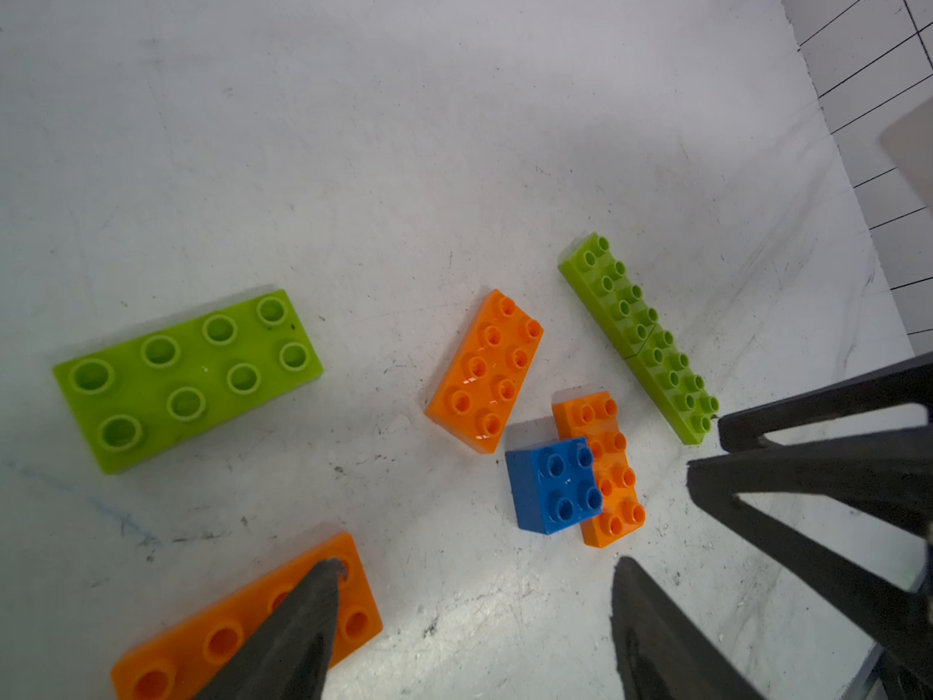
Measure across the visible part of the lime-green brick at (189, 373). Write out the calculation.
Real size ~ 3.0 cm
Opposite edges: (168, 328), (214, 425)
Apparent size = sqrt((214 - 168)**2 + (425 - 328)**2) = 107 px
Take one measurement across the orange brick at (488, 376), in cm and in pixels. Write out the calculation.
Real size ~ 6.4 cm
Opposite edges: (457, 436), (523, 312)
Apparent size = sqrt((523 - 457)**2 + (436 - 312)**2) = 140 px
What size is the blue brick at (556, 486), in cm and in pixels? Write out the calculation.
Real size ~ 3.5 cm
Opposite edges: (512, 495), (593, 480)
Apparent size = sqrt((593 - 512)**2 + (495 - 480)**2) = 82 px
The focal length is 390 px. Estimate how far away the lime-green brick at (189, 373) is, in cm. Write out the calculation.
Depth = focal length * real size / apparent size = 390 * 3.0 / 107 = 10.9 cm
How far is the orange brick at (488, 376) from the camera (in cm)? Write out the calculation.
Depth = focal length * real size / apparent size = 390 * 6.4 / 140 = 17.8 cm
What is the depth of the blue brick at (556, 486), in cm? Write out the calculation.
Depth = focal length * real size / apparent size = 390 * 3.5 / 82 = 16.6 cm
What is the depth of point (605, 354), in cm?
21.8
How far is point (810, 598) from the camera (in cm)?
26.4
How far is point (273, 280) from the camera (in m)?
0.143
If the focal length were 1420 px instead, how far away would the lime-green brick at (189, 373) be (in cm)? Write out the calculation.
Depth = focal length * real size / apparent size = 1420 * 3.0 / 107 = 39.8 cm
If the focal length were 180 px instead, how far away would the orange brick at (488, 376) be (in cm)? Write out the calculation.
Depth = focal length * real size / apparent size = 180 * 6.4 / 140 = 8.2 cm
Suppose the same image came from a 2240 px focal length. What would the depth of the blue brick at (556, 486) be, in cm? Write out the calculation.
Depth = focal length * real size / apparent size = 2240 * 3.5 / 82 = 95.6 cm
